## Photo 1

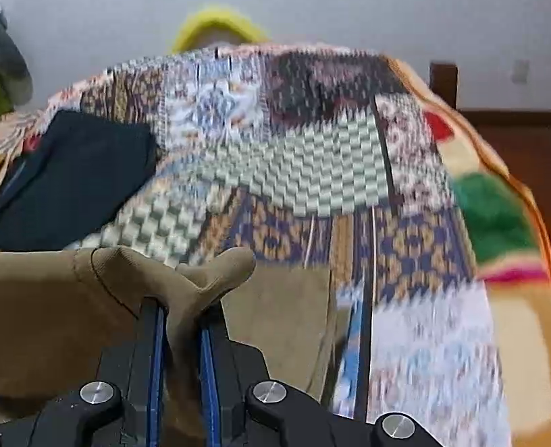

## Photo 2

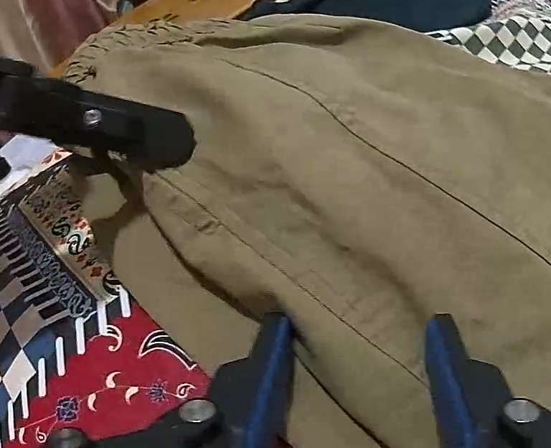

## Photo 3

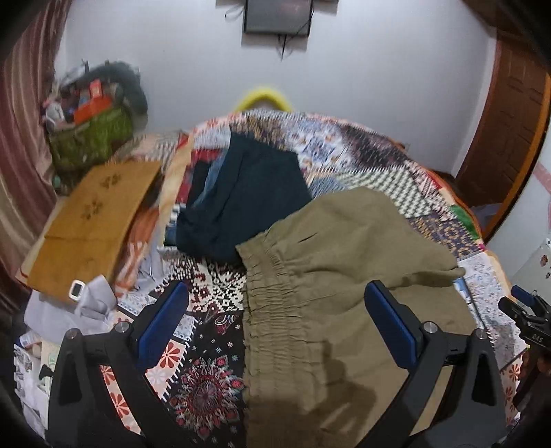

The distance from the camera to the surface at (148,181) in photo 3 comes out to 52.7 cm.
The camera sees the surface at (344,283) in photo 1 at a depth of 39.6 cm.
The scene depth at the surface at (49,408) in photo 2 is 11.9 cm.
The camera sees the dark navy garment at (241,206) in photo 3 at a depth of 38.4 cm.
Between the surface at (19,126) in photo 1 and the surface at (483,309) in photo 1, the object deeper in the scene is the surface at (19,126) in photo 1.
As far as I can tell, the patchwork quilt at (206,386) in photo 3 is 16.2 cm from the camera.
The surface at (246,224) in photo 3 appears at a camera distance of 36.2 cm.
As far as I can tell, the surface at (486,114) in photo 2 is 16.8 cm from the camera.
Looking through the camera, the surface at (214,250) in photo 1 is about 40.3 cm away.
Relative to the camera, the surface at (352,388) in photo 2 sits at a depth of 10.6 cm.
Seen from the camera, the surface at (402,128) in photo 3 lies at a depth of 146.0 cm.
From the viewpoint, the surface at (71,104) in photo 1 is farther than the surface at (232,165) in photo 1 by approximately 20.2 cm.
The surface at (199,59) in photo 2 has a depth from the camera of 18.4 cm.
